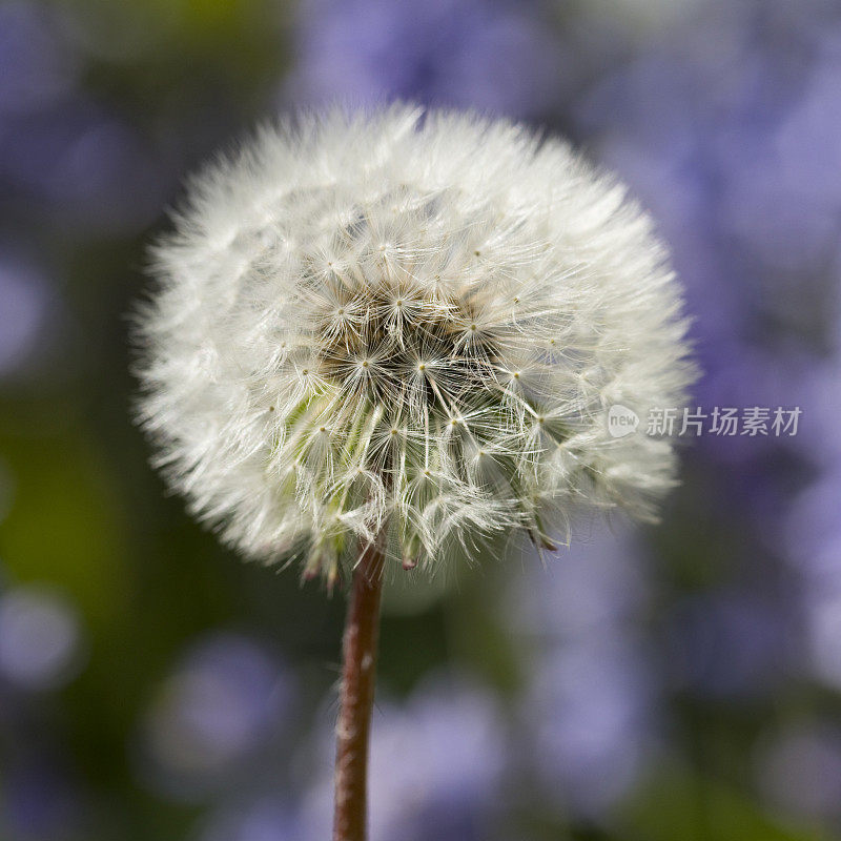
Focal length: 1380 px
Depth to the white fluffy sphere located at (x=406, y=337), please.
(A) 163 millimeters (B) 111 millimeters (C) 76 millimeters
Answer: B
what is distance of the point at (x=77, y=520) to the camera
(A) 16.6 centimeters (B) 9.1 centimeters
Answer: A
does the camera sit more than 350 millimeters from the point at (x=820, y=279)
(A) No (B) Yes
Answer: A
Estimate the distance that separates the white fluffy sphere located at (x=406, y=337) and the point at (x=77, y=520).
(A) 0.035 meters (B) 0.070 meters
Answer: B
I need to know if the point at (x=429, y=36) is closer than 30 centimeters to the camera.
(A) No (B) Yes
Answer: B
